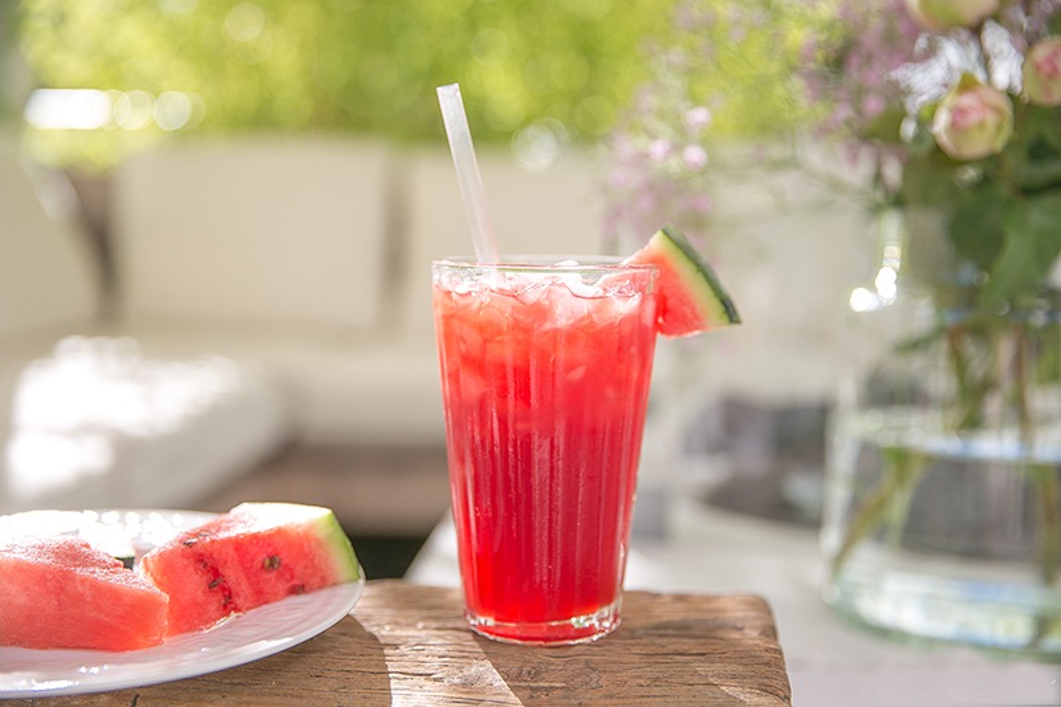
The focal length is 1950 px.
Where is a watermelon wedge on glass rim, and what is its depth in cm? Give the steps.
Location: (685, 287)
Endpoints: (653, 235), (711, 329)
Apparent size = √((711 − 653)² + (329 − 235)²) = 110 px
Actual size ≈ 4.4 cm
Distance = focal length × actual size ÷ apparent size = 1950 × 4.4 ÷ 110 = 78.0 cm
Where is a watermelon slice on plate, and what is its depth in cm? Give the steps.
Location: (248, 561)
Endpoints: (155, 585), (346, 537)
Apparent size = √((346 − 155)² + (585 − 537)²) = 197 px
Actual size ≈ 7.6 cm
Distance = focal length × actual size ÷ apparent size = 1950 × 7.6 ÷ 197 = 75.2 cm
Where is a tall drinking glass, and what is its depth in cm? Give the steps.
Location: (544, 438)
Endpoints: (541, 642), (544, 265)
Apparent size = √((544 − 541)² + (642 − 265)²) = 377 px
Actual size ≈ 14.5 cm
Distance = focal length × actual size ÷ apparent size = 1950 × 14.5 ÷ 377 = 75.0 cm
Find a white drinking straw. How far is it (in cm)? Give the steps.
Location: (467, 171)
Endpoints: (447, 86), (488, 261)
Apparent size = √((488 − 447)² + (261 − 86)²) = 180 px
Actual size ≈ 7.1 cm
Distance = focal length × actual size ÷ apparent size = 1950 × 7.1 ÷ 180 = 76.9 cm
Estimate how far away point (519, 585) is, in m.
0.755
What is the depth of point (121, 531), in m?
0.810
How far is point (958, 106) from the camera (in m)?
0.883
